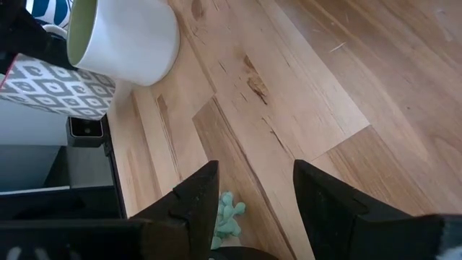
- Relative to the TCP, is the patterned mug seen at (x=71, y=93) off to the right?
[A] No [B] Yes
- [A] No
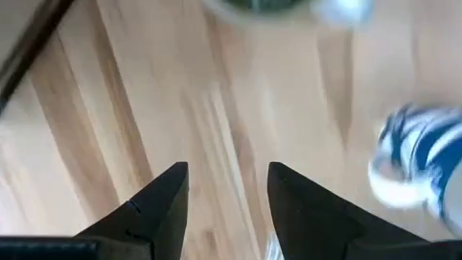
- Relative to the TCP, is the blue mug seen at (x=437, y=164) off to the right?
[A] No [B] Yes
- [B] Yes
